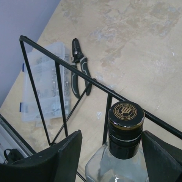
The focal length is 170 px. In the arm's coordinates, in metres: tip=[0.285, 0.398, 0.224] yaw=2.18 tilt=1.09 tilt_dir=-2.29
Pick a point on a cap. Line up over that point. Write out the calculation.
Cap: pixel (126, 114)
Spot straight below the gripper: (111, 133)
Offset right in the picture ≈ 0.020 m
Offset up in the picture ≈ 0.013 m
Picture right, in the arm's axes = (cos(yaw), sin(yaw)) = (cos(2.18), sin(2.18)) = (-0.572, 0.820)
Picture up, in the arm's axes = (-sin(yaw), cos(yaw)) = (-0.820, -0.572)
Move = offset right × picture right + offset up × picture up = 0.020 × (-0.572, 0.820) + 0.013 × (-0.820, -0.572) = (-0.022, 0.009) m
New position = tip + move = (0.285, 0.398) + (-0.022, 0.009) = (0.263, 0.407) m
Length of the move = √((-0.022)² + 0.009²) = 0.024 m
Lined up to begin with (within 0.02 m)? 0.024 ≥ 0.02, so no
